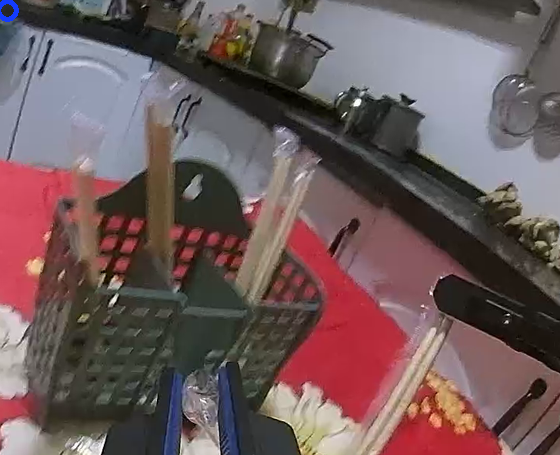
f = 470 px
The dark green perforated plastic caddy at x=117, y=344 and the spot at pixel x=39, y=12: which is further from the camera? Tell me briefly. The spot at pixel x=39, y=12, I'd say.
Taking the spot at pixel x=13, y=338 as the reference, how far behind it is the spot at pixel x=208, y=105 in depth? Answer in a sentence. It's 1.0 m deeper.
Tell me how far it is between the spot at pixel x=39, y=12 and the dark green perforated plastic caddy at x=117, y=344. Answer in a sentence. The distance is about 1.5 m.
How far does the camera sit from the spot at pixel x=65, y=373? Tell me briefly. Looks like 0.2 m.
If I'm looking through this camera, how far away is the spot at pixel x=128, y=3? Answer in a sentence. It's 1.9 m away.
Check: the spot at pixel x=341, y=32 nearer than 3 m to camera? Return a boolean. True
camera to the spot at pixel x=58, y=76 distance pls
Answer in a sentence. It's roughly 1.5 m from the lens.
